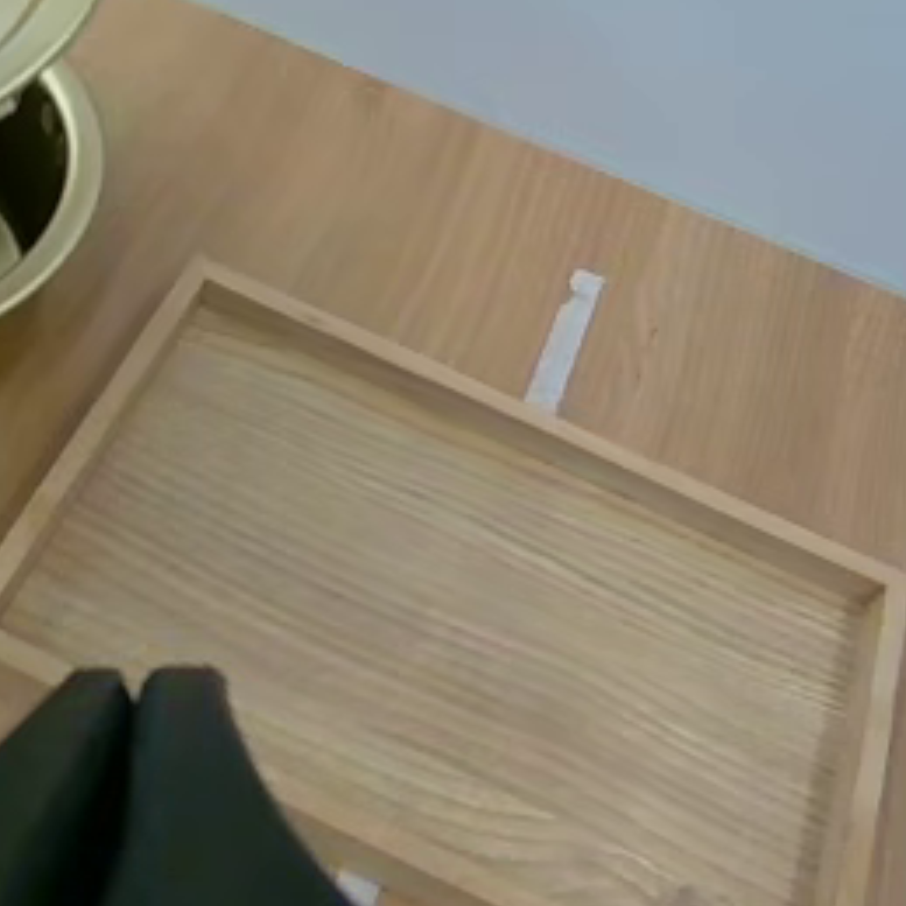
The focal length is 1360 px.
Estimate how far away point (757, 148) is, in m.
0.52
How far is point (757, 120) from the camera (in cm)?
51.3
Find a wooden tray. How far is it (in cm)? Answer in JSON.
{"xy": [561, 694], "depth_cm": 40.9}
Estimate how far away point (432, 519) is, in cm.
43.7
